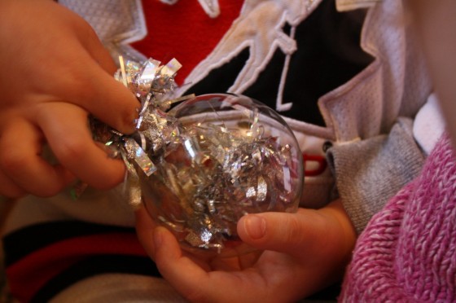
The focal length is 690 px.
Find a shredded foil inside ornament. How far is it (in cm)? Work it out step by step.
Pixel: (203, 158)
Edges: (116, 76), (295, 210)
Size in the image = √((295 - 116)² + (210 - 76)²) = 224 px
Actual size ≈ 10.0 cm
Depth = focal length × actual size / size in the image = 690 × 10.0 / 224 = 30.8 cm
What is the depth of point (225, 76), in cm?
38.2
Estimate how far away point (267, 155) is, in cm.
30.9
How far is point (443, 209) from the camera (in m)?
0.304
